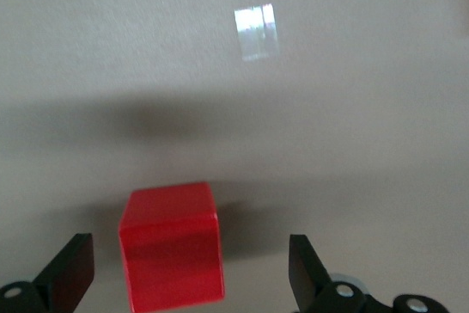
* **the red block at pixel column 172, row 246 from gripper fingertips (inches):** 0.4
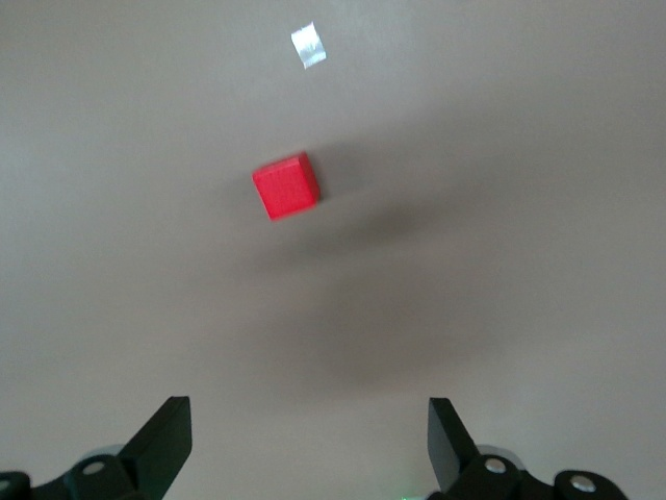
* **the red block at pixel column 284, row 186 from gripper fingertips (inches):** 10.0
